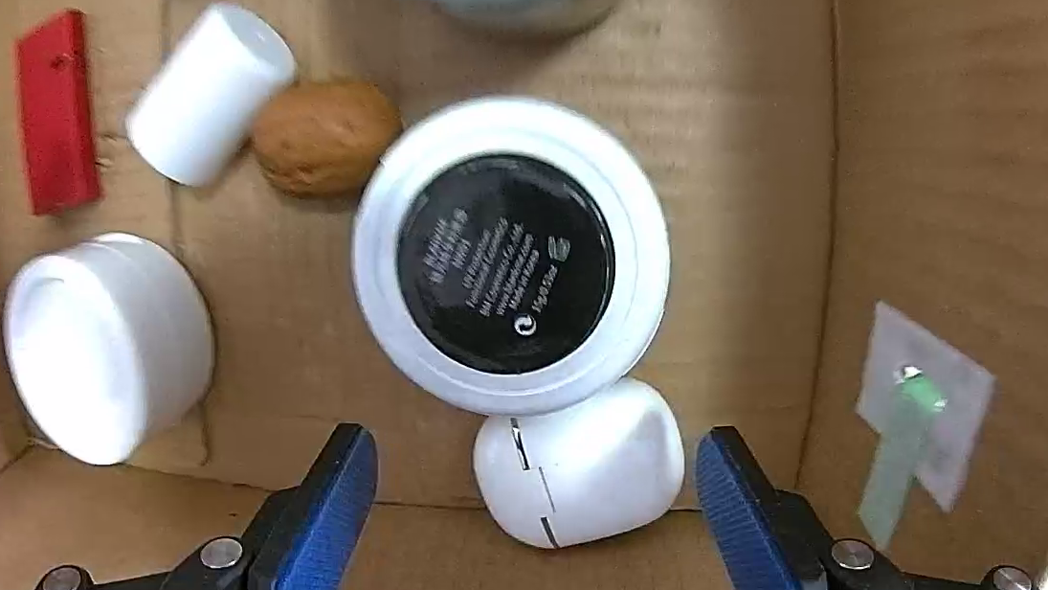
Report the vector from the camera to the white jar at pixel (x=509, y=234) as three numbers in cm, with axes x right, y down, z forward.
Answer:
(-0.5, -1.1, 13.1)
